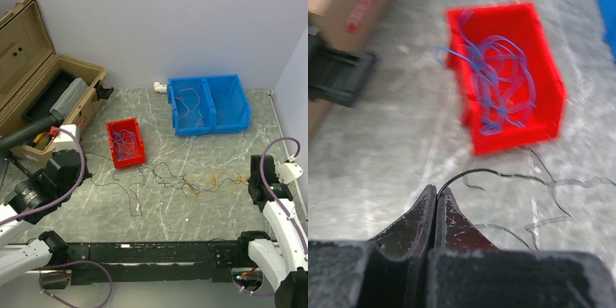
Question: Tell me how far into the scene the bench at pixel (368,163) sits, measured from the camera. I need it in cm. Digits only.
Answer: 37.8

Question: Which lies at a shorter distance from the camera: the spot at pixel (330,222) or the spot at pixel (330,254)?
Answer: spot at pixel (330,254)

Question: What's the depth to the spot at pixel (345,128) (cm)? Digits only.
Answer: 38.5

